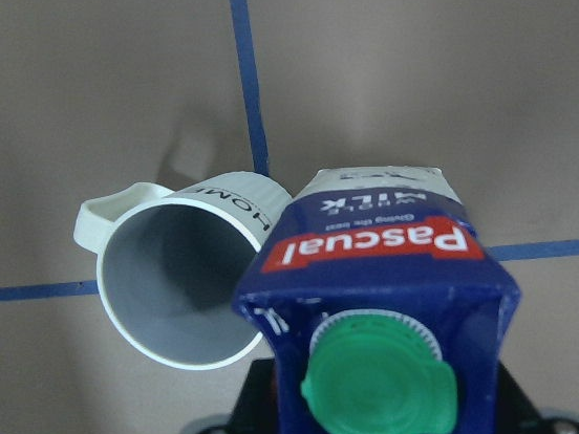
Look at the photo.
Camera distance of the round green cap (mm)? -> About 111mm.
